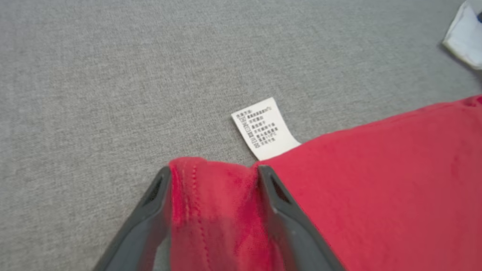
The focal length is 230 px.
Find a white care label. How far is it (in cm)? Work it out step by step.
Position in the image: (265, 128)
Opposite edges: (250, 105), (279, 154)
Size in pixels = √((279 - 250)² + (154 - 105)²) = 57 px
Real size ≈ 3.1 cm
Distance = focal length × real size / size in pixels = 230 × 3.1 / 57 = 12.5 cm
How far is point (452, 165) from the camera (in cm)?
12.7
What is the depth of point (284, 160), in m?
0.118
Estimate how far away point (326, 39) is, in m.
0.164
